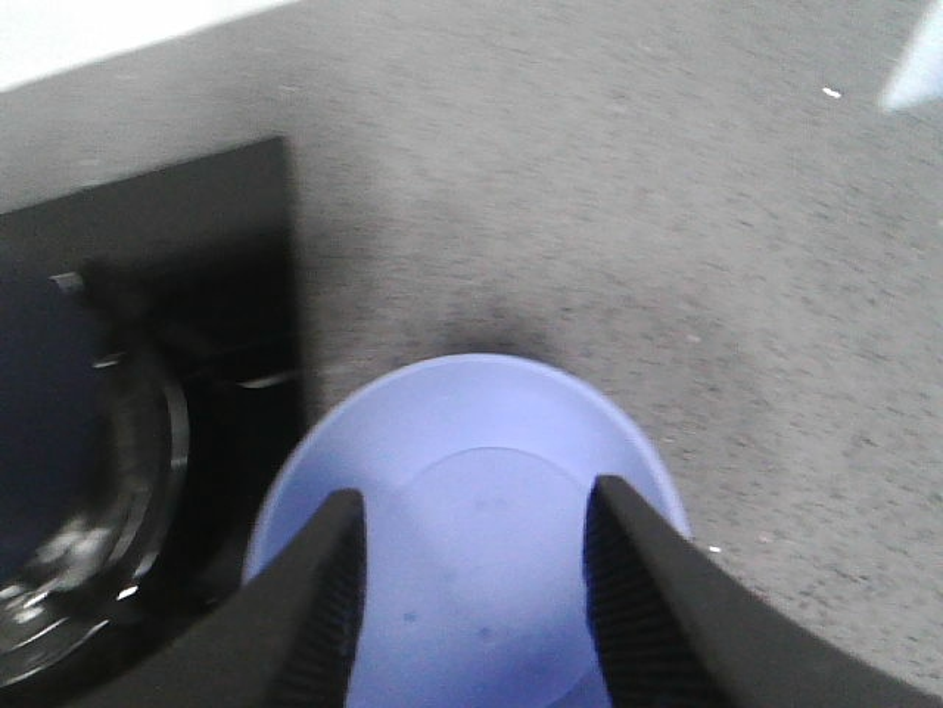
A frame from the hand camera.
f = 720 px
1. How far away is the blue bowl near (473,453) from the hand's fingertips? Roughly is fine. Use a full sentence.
Measured from the fingertips, the blue bowl near (473,453) is 8 inches away.
